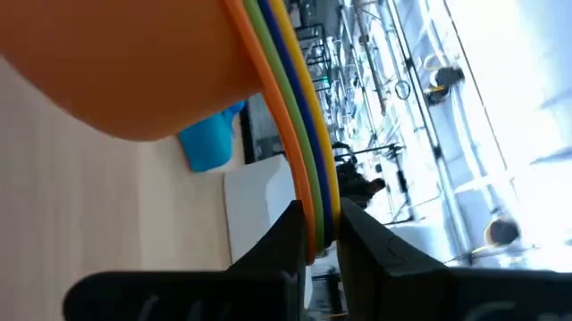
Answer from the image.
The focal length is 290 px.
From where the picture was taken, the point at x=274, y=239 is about 7 cm away.
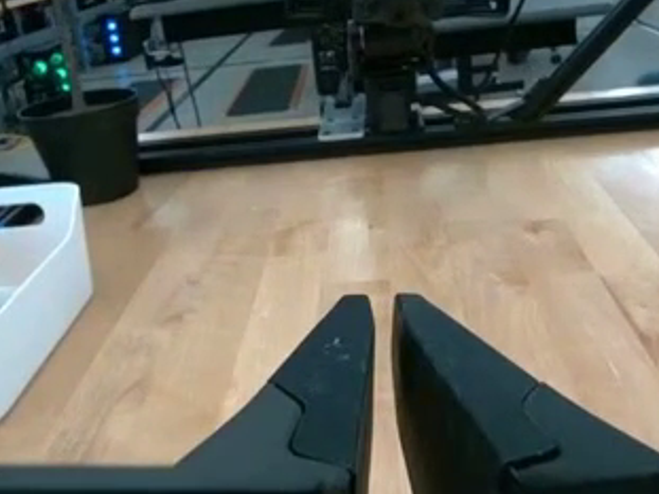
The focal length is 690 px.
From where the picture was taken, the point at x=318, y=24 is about 56 cm away.
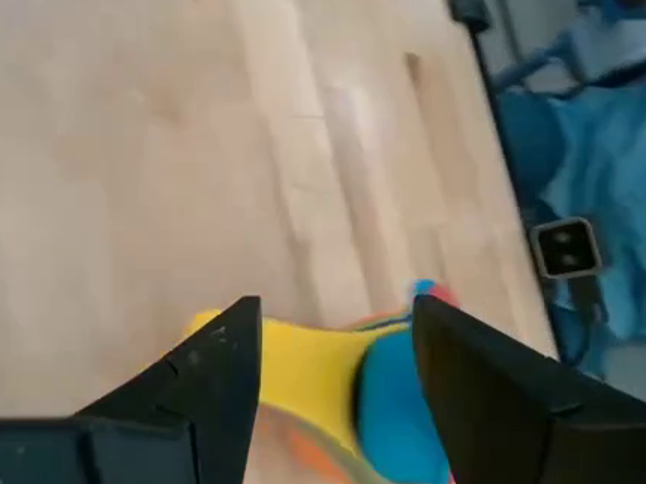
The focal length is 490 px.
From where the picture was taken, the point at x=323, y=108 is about 31 cm away.
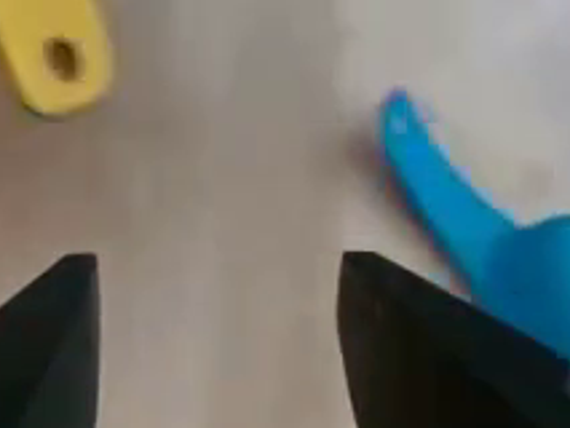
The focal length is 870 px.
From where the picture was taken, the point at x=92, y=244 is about 24 cm away.
